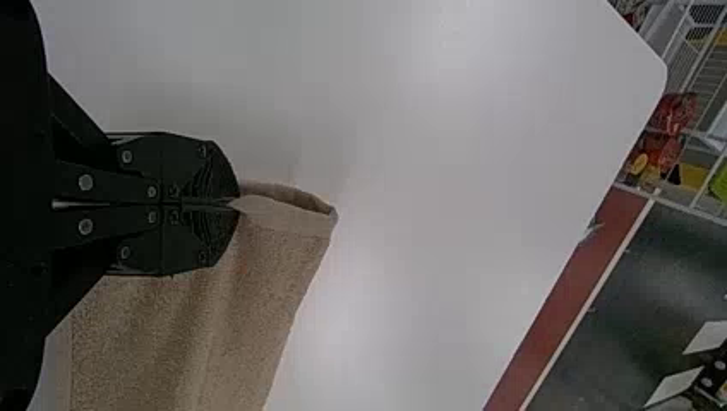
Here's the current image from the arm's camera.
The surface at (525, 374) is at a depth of 2.71 m.
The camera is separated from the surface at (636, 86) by 0.42 m.
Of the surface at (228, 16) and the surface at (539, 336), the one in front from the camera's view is the surface at (228, 16).
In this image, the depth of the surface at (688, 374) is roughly 5.56 m.
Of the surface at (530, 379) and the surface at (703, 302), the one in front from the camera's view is the surface at (530, 379).
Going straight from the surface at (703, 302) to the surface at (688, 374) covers 2.09 m.
